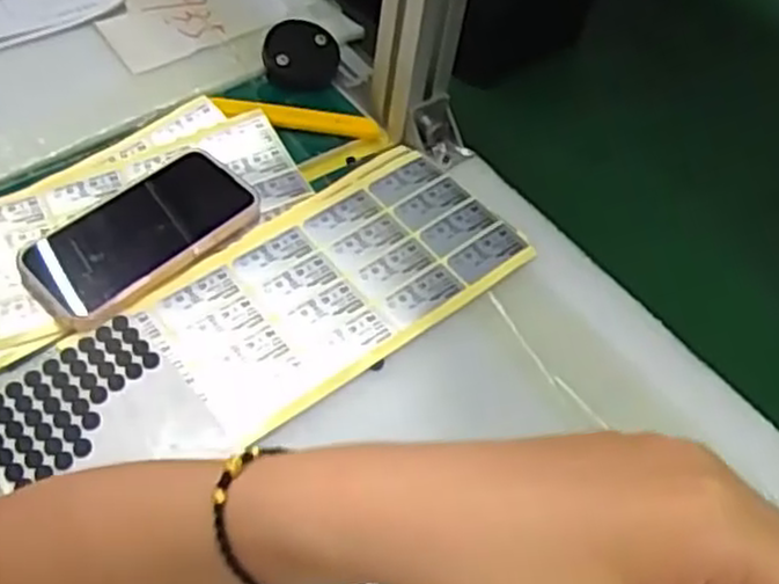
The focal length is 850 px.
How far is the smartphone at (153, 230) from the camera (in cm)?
55.2
